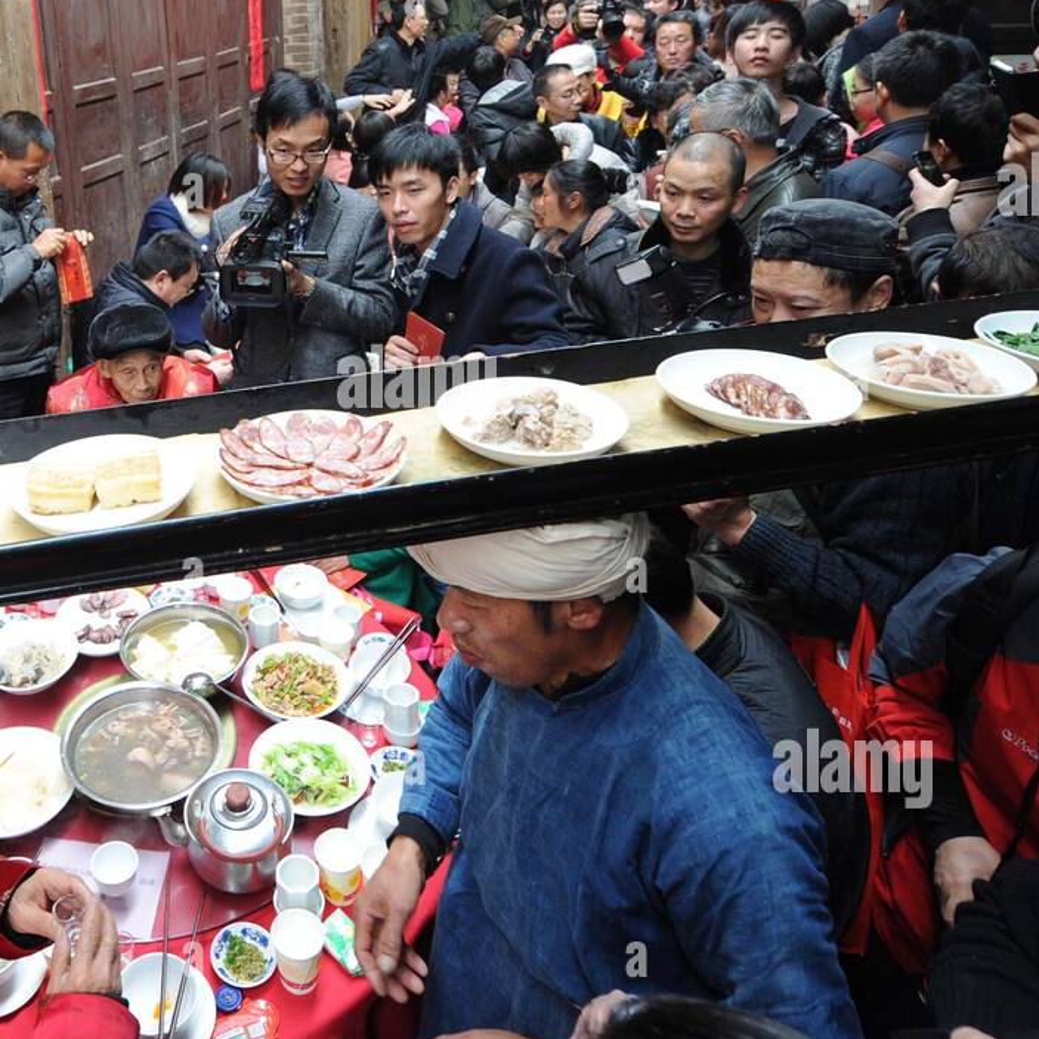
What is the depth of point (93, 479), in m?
1.796
